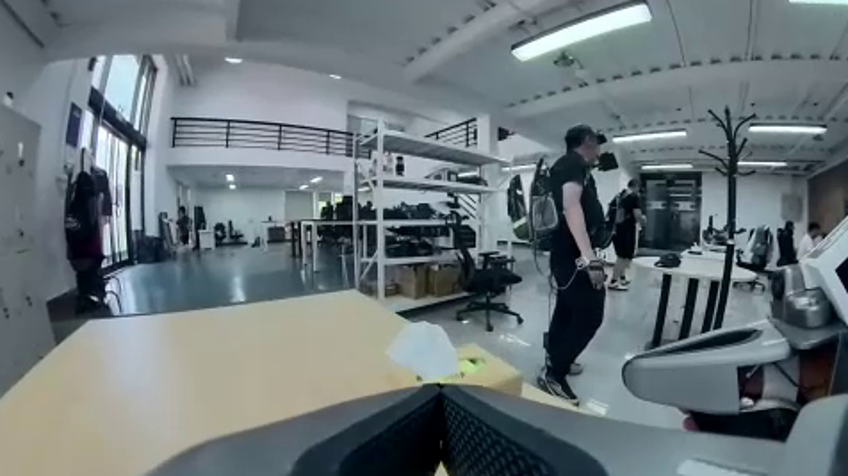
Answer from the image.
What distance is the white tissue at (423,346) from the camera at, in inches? 14.3 in
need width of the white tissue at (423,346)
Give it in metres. 0.095 m
